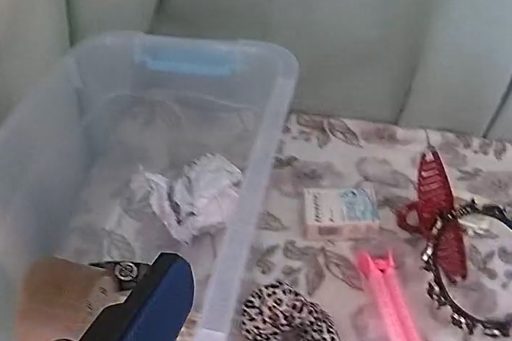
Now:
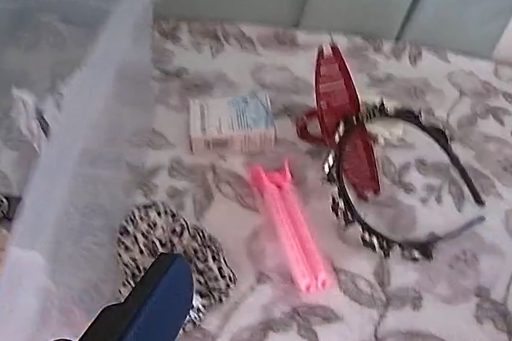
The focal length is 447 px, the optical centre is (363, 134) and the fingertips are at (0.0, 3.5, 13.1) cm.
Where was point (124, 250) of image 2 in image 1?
[248, 320]
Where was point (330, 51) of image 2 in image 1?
[431, 157]
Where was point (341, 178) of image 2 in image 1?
[436, 265]
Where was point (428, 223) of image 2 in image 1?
[506, 304]
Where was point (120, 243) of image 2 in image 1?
[245, 313]
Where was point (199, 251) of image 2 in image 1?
[314, 324]
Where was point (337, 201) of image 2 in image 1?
[432, 285]
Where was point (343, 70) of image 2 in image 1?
[441, 173]
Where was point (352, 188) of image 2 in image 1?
[444, 273]
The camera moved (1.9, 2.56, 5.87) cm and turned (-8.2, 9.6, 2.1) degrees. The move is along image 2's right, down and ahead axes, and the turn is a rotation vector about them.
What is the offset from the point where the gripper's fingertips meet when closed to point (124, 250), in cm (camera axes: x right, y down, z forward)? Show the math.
Same point in image 1: (248, 320)
Lens distortion: too large to triangulate
Depth by eye ≈ 25.2 cm
Right of the camera ≈ -15.4 cm
Down from the camera ≈ 7.5 cm
From the fingertips = (right, down, depth) - fingertips = (-15.4, 7.5, 25.2) - (0.0, 3.5, 13.1) = (-15.4, 4.0, 12.1) cm
Would the fingertips close on that exact spot? no
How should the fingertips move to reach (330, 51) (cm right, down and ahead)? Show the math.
Same point in image 1: (431, 157)
Lens distortion: small
Without the rotation = (431, 157) rotated by (8.2, -9.6, -2.1) degrees = (355, 92)
Parallax in y = 92 - 51 = 41 px
Pixels from centre = 92 - 134 = -42 px
Depth = (focal length * move down - pixels from centre * move ahead) / parallax = (447 * 2.56 - (-42) * 5.87) / 41 = (1144.32 - (-246.54)) / 41 = 1390.86 / 41 = 33.9 cm
Right of the camera = (x - centre x) * depth / focal length = (330 - 363) * 33.9 / 447 = -2.5 cm
Down from the camera = (y - centre y) * depth / focal length = (51 - 134) * 33.9 / 447 = -6.3 cm
From the fingertips = (right, down, depth) - fingertips = (-2.5, -6.3, 33.9) - (0.0, 3.5, 13.1) = (-2.5, -9.8, 20.8) cm
Would the fingertips close on that exact spot? no
